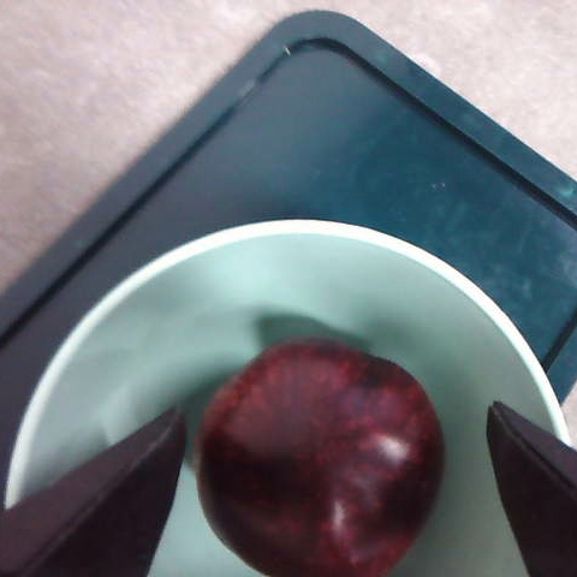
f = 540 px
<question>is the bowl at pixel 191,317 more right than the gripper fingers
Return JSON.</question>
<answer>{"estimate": false}</answer>
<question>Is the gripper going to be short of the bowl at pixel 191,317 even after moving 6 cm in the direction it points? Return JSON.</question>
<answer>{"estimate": false}</answer>
